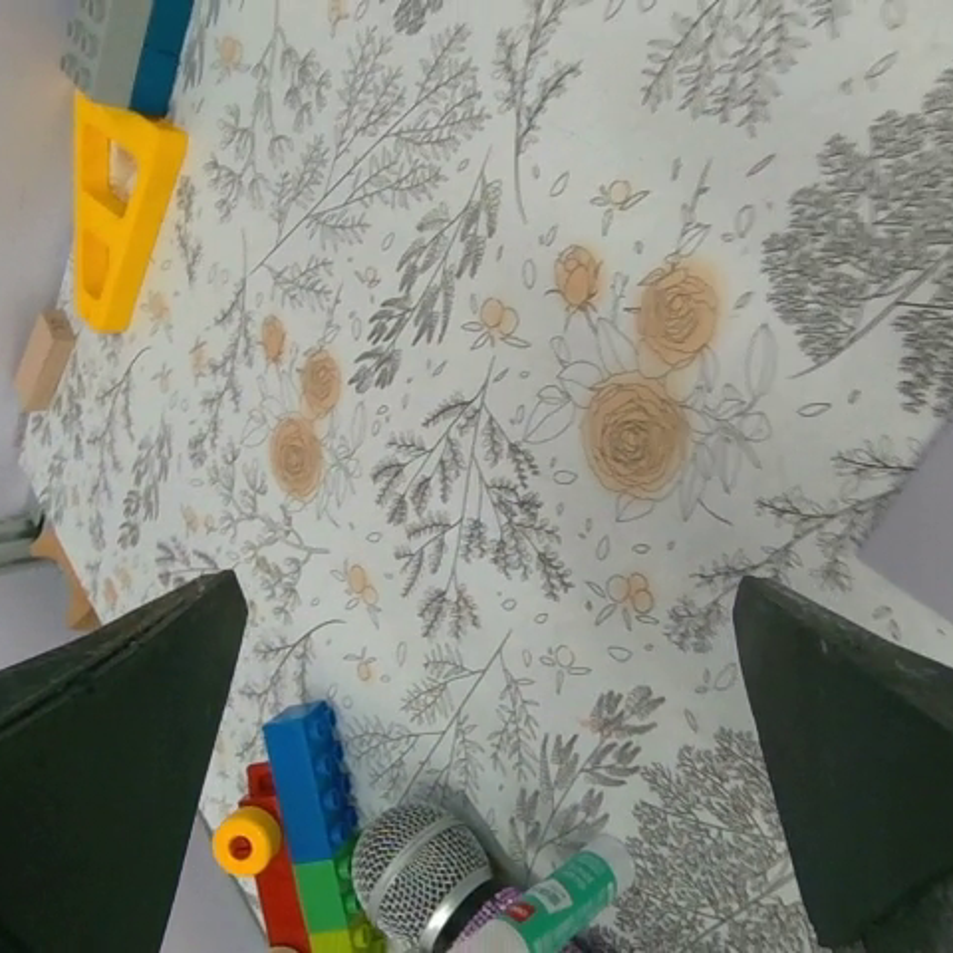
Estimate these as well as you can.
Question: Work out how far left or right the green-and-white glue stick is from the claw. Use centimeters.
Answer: right: 2.2 centimeters

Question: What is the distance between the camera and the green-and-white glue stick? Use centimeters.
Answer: 26.9 centimeters

